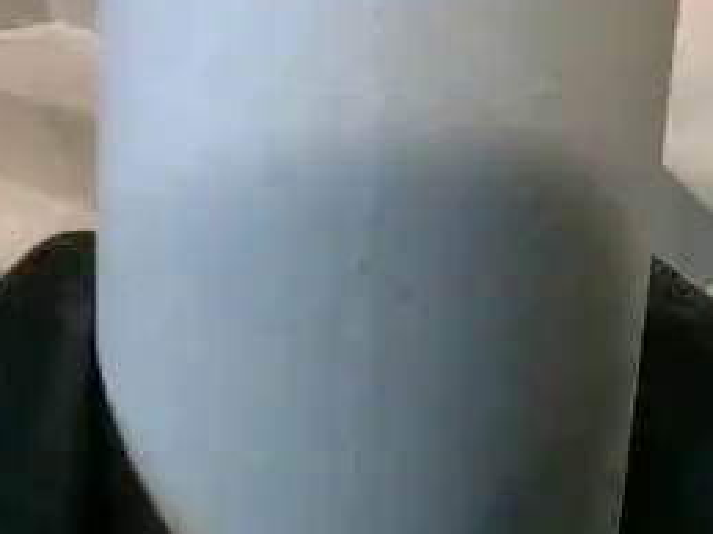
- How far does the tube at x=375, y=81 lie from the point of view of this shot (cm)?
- 6.6 cm
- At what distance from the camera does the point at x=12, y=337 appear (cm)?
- 7.9 cm
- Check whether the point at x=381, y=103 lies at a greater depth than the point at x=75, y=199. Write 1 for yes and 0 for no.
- 0
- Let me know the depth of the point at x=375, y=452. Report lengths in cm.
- 7.2 cm
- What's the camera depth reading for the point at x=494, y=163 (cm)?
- 6.9 cm
